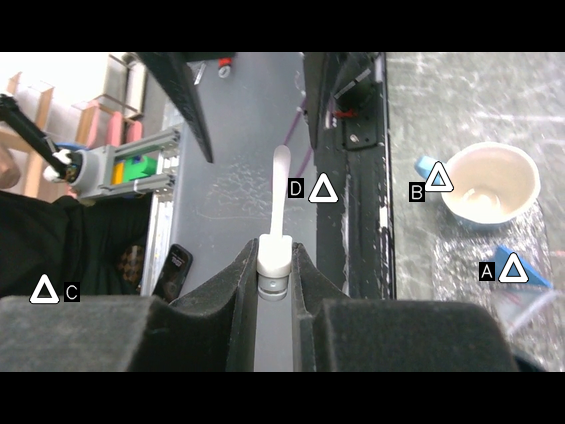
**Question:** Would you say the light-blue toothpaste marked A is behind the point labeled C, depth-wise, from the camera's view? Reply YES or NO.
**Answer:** NO

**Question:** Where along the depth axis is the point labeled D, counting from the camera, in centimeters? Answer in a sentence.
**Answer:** The camera sees the point labeled D at a depth of 50.1 cm.

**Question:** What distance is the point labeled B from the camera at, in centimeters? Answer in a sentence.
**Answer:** In camera coordinates, the point labeled B has a depth of 33.7 cm.

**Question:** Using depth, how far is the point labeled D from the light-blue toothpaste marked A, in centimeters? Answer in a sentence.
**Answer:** The estimated distance from the light-blue toothpaste marked A to the point labeled D is 29.8 cm.

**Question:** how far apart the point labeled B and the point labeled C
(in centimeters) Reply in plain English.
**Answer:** Straight-line distance, the point labeled B to the point labeled C: 105.3 cm.

